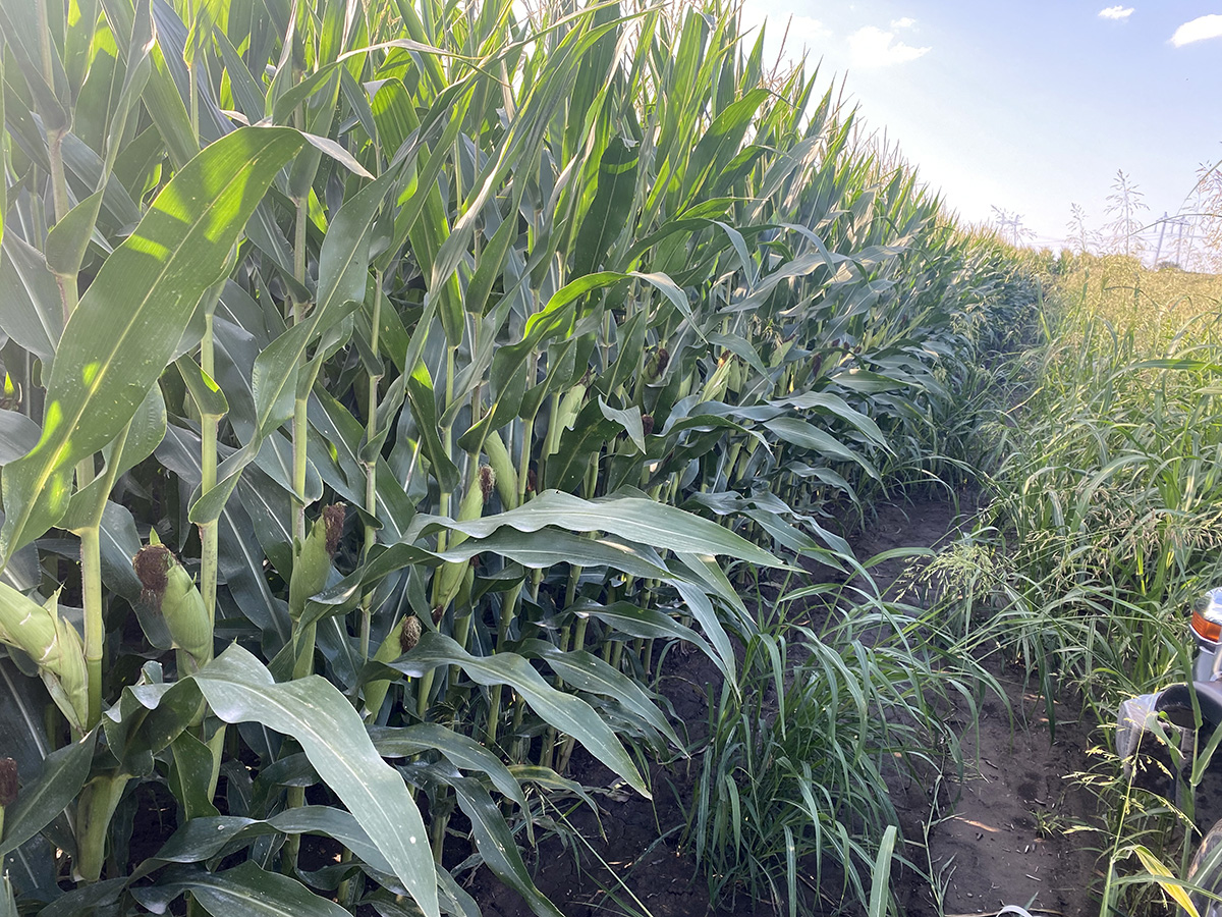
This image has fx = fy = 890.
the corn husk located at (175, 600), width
0.06 metres.

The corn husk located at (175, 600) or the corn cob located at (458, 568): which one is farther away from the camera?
The corn cob.

